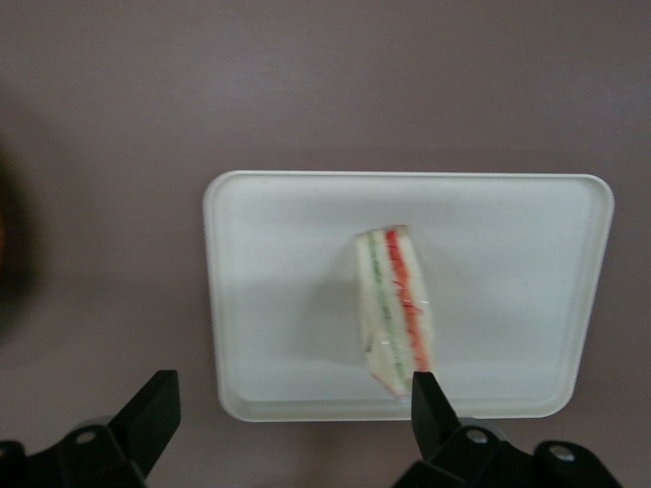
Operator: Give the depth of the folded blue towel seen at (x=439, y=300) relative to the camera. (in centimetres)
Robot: Not found.
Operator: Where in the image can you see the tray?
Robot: (x=265, y=306)
